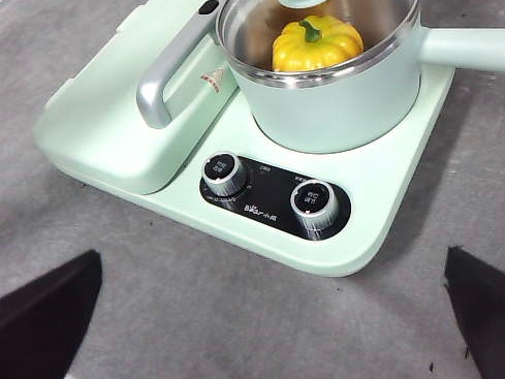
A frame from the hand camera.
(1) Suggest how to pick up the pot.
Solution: Grip it by its side handle.
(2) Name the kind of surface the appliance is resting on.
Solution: A plain grey surface
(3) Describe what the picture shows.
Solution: A mint green cooking appliance with two control knobs holds a pot with a yellow pumpkin inside, while dark gripper fingers show at the photo's lower edges.
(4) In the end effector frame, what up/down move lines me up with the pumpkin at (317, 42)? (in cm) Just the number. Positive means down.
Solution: -1.9
